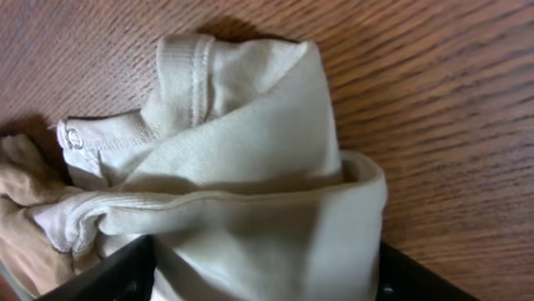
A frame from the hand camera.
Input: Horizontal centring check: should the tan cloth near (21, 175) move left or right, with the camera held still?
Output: right
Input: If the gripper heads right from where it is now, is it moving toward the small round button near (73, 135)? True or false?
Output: false
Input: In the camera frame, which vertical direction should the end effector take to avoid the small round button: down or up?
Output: down
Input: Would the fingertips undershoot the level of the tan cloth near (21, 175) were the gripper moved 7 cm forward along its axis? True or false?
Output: false
